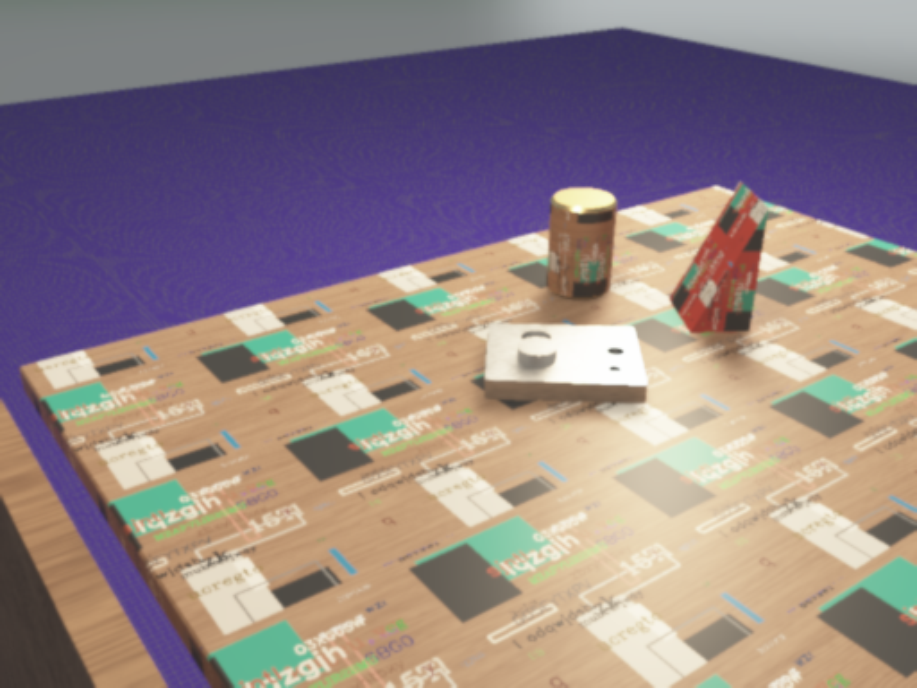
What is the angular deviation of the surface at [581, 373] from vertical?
89°
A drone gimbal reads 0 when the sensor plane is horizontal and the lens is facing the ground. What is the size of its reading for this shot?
63°
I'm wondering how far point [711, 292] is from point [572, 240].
161 millimeters
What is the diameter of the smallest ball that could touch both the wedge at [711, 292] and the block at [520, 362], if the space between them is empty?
72 millimeters
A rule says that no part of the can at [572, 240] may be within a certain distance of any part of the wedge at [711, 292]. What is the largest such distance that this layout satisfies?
67 millimeters
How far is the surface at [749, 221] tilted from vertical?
24°
